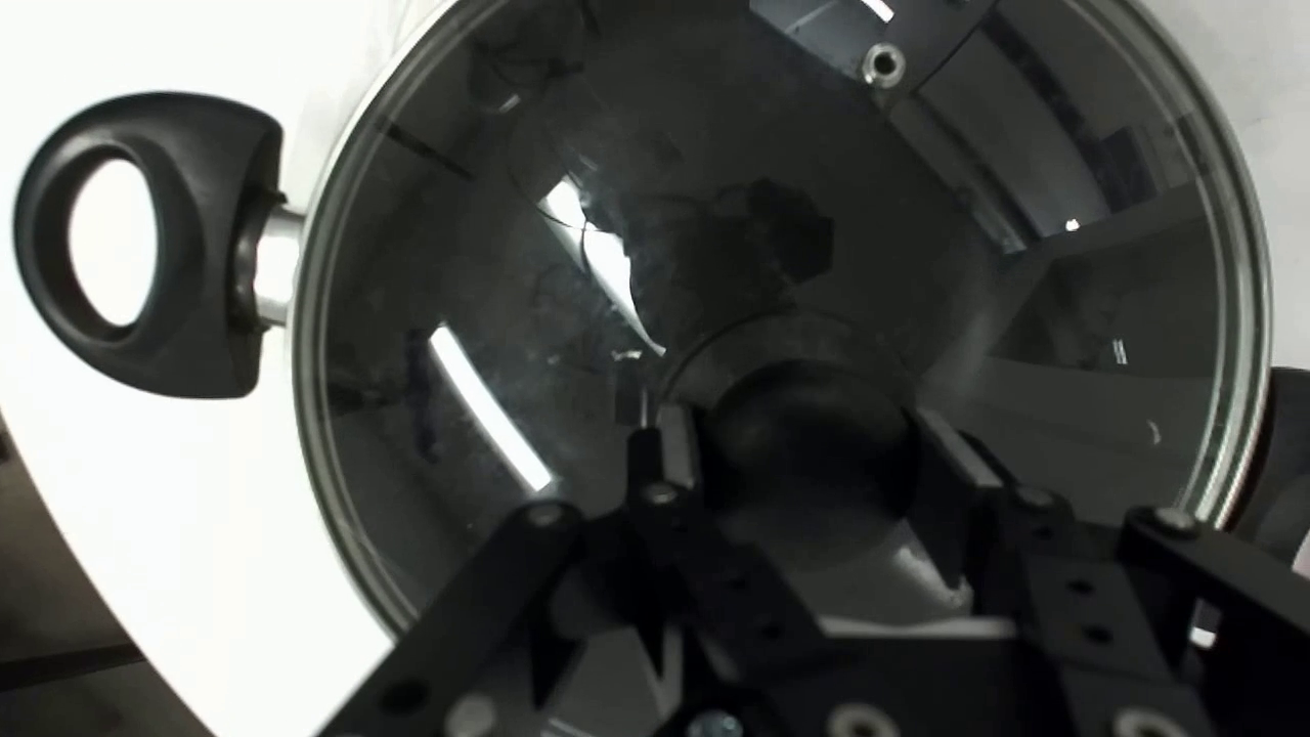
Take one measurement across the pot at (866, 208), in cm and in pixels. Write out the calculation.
True span ≈ 32.4 cm
Edge pixels: (47, 322), (1268, 302)
Apparent span = √((1268 - 47)² + (322 - 302)²) = 1221 px
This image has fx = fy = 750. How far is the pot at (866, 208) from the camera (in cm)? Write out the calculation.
Distance from the camera = focal length · true span / apparent span = 750 · 32.4 / 1221 = 19.9 cm
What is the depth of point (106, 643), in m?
1.335
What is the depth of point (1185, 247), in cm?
20.3
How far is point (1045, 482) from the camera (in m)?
0.220
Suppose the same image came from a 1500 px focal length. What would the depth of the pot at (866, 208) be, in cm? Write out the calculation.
Distance from the camera = focal length · true span / apparent span = 1500 · 32.4 / 1221 = 39.8 cm
